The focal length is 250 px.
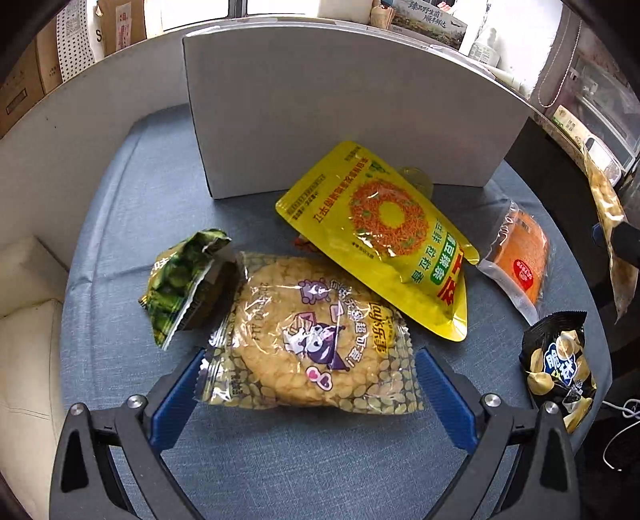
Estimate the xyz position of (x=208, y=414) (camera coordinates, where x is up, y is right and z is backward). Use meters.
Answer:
(-0.067, -0.053, -0.099)

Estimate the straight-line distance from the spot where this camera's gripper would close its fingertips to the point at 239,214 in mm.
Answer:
99

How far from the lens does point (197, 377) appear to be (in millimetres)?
91

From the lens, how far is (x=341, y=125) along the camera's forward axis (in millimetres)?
135

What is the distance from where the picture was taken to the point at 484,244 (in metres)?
0.175

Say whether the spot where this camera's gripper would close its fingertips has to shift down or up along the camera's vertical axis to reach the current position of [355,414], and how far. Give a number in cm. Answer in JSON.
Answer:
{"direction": "down", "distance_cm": 3.3}

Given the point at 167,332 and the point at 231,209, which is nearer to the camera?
the point at 167,332

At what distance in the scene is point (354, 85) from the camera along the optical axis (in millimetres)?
109

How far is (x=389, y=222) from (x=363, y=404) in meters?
0.092

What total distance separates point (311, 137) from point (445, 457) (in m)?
0.209

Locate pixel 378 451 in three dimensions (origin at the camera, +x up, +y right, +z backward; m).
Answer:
(-0.087, 0.031, -0.098)

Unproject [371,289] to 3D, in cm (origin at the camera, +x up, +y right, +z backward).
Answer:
(-0.6, 2.7, -11.8)

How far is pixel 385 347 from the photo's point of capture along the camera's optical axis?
10.8 cm

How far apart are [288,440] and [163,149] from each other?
277mm

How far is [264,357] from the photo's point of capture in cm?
9.8

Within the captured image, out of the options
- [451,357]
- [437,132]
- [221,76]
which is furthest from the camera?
[437,132]

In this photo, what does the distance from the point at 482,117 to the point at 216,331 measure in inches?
9.56

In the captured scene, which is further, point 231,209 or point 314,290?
point 231,209

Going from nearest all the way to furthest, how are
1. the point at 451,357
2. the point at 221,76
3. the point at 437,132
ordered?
the point at 221,76, the point at 451,357, the point at 437,132

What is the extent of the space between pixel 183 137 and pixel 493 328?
0.338 m

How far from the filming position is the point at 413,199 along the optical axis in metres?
0.136

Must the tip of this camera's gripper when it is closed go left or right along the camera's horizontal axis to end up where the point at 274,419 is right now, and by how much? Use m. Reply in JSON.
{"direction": "left", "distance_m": 0.020}

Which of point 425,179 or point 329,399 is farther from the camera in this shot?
point 425,179

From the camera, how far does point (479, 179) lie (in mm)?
209

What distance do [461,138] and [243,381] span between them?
0.229 metres

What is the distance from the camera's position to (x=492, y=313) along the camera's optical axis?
0.144 metres

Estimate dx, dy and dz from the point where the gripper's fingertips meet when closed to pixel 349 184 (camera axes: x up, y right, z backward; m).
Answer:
(0.087, 0.019, 0.000)
